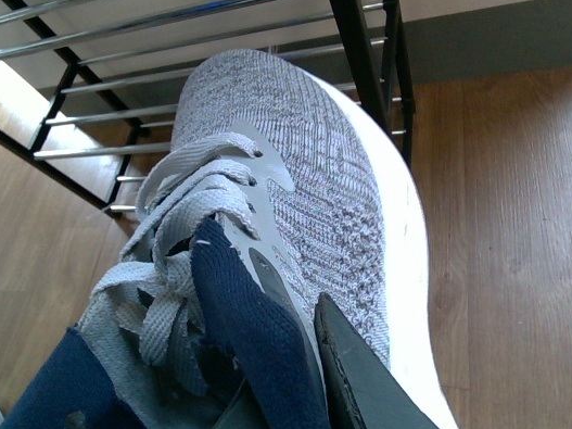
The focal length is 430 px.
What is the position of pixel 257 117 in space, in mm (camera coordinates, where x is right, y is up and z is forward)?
(-10, 35, 155)

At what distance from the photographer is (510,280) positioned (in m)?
0.53

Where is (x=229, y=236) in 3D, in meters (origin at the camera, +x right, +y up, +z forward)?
(-0.011, -0.004, 0.083)

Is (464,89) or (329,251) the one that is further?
(464,89)

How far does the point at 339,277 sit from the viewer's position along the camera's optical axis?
0.12 metres

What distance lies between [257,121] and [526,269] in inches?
19.54

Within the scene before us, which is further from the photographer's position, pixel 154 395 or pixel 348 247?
pixel 348 247

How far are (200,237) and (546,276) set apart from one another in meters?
0.55

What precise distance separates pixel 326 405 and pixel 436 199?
22.69 inches

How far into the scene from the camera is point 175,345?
0.293 ft

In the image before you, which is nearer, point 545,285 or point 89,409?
point 89,409

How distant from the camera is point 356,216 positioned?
135 millimetres

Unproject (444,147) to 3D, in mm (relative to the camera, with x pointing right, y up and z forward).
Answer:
(231, 98, 635)

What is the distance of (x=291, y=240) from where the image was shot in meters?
0.12

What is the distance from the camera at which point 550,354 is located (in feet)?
1.60

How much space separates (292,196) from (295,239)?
1.5 centimetres

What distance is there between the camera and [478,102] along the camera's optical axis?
0.65 metres

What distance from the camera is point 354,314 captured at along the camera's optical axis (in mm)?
119

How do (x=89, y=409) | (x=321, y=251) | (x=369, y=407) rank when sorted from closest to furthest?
(x=369, y=407) < (x=89, y=409) < (x=321, y=251)

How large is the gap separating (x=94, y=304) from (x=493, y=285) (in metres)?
0.54

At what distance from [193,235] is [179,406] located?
0.04m

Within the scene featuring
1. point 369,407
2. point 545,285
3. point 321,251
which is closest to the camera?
point 369,407

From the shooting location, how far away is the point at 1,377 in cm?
75.1
